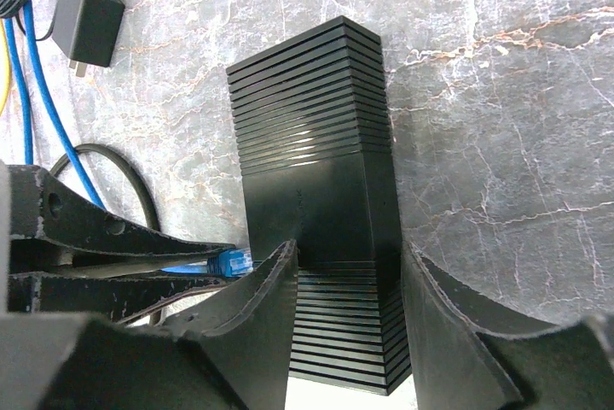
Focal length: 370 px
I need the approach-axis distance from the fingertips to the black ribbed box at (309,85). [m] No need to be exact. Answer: Estimated 0.04 meters.
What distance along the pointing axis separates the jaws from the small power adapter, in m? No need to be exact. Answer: Looks like 0.18 meters.
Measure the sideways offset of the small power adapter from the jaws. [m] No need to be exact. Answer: Just about 0.18 meters to the left.
